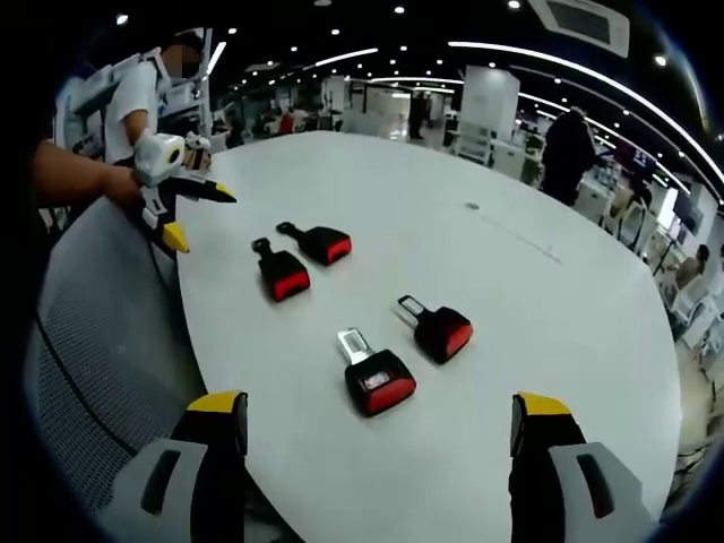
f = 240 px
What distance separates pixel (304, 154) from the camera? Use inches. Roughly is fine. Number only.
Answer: 36
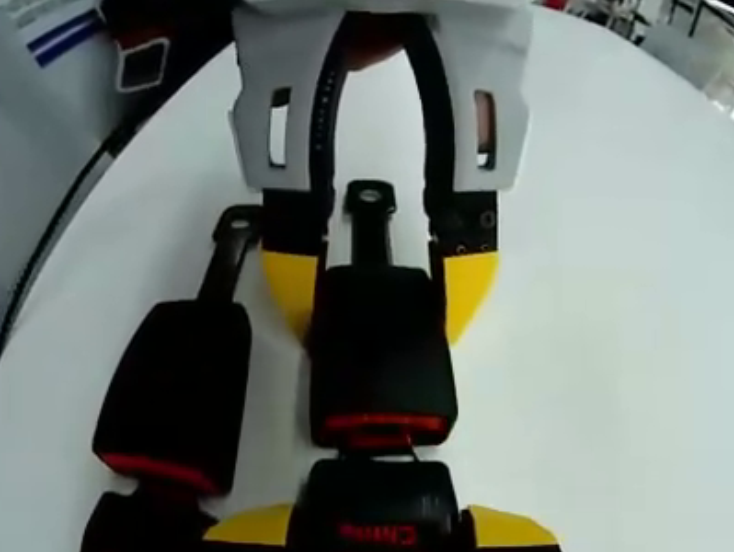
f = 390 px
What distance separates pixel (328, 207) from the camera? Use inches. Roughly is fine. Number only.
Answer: 5
